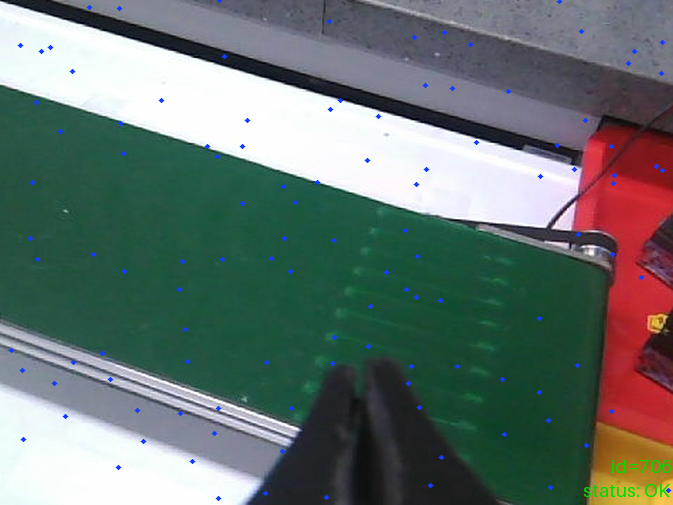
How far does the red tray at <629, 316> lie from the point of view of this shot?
0.446 m
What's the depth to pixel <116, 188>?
0.395 m
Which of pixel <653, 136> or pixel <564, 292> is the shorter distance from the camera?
pixel <564, 292>
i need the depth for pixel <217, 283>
0.358 m
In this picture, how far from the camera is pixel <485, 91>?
0.523 m
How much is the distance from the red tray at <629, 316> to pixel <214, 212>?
0.270 m
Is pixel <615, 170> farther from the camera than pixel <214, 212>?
yes
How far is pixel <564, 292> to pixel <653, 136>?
0.197 m
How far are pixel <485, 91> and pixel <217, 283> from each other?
0.277 m
